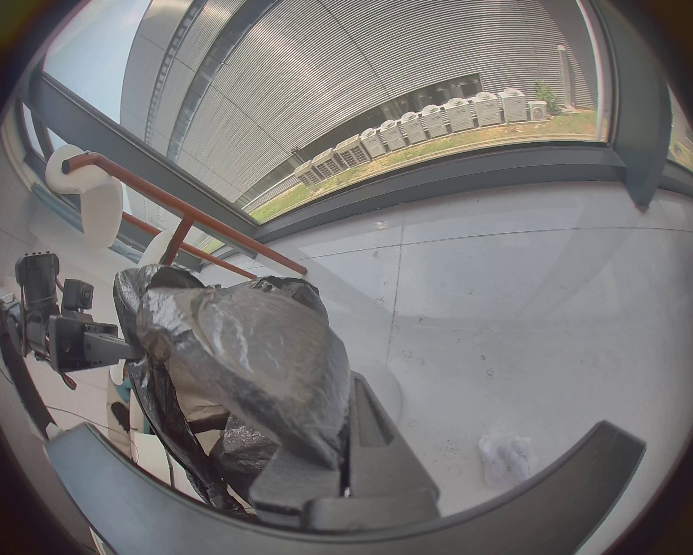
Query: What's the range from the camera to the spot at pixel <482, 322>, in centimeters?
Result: approximately 28.6 cm
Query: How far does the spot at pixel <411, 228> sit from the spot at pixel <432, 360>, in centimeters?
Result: approximately 31.5 cm
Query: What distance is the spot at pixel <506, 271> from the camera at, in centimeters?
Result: approximately 29.0 cm
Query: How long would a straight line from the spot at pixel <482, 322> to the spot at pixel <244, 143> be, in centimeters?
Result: approximately 80.4 cm
